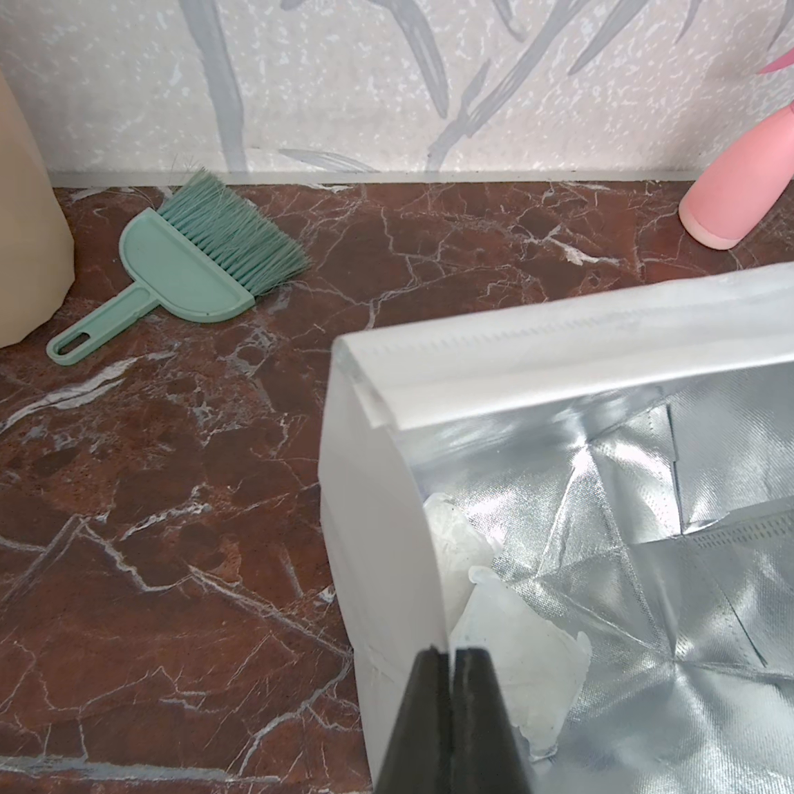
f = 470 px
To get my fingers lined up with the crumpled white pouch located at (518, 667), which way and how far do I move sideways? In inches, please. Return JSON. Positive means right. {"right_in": 1.7}
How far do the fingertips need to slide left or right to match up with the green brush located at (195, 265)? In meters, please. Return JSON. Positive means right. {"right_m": -0.215}
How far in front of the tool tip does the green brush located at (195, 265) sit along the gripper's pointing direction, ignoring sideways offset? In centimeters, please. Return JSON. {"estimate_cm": 33.4}
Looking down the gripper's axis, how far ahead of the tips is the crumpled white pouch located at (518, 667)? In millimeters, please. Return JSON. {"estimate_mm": 137}
